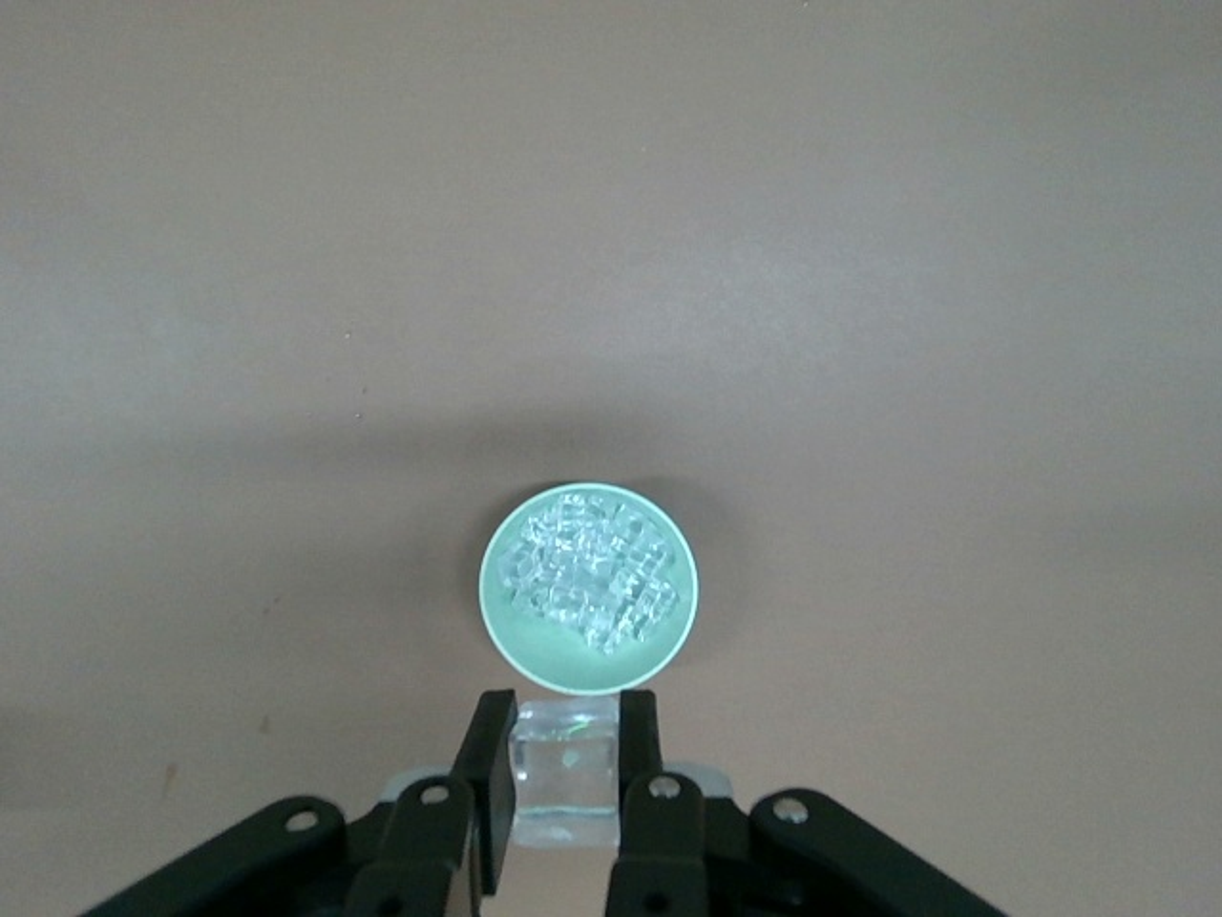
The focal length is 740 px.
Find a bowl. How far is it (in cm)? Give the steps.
Pixel: (501, 616)
Edges: (478, 589), (697, 589)
Apparent span = 697 - 478 = 219 px
True span ~ 13.6 cm
Depth = focal length * true span / apparent span = 740 * 13.6 / 219 = 46.0 cm
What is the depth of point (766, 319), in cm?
48.3
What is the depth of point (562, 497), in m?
0.471
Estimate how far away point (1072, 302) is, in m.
0.481
